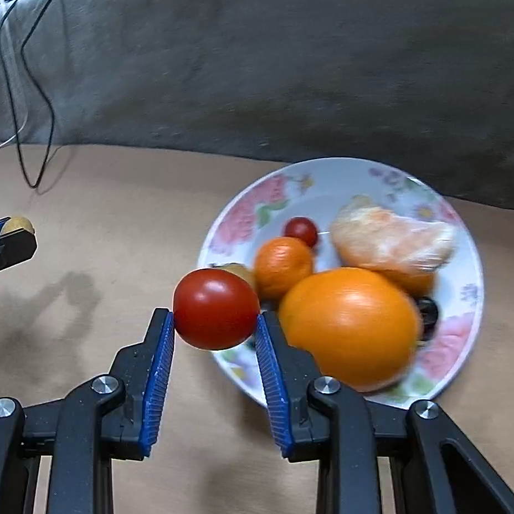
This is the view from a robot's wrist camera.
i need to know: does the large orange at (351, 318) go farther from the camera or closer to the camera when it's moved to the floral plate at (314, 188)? farther
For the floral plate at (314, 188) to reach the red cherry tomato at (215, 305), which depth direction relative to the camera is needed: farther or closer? closer
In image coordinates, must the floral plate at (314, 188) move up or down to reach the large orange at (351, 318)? down
